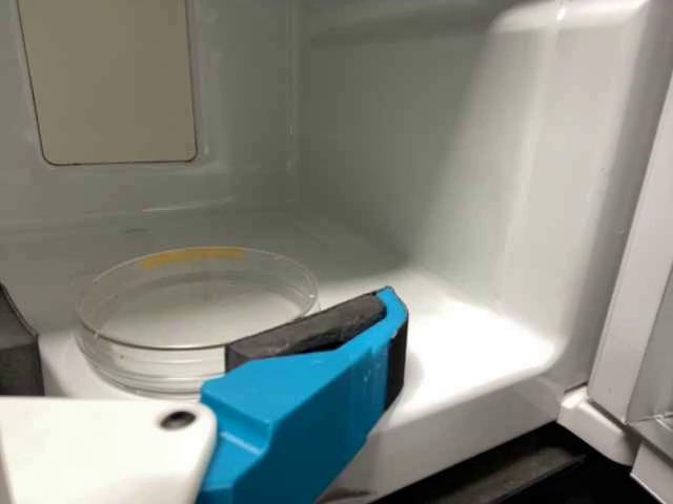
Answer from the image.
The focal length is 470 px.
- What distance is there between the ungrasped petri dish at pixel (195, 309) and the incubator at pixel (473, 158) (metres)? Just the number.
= 0.140
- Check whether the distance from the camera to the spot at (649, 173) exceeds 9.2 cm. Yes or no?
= Yes.
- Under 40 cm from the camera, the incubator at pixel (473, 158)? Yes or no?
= Yes.
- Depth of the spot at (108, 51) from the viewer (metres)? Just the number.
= 0.309
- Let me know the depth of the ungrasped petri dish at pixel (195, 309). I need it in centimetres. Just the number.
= 21.0
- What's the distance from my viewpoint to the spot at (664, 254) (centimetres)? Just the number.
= 15.6
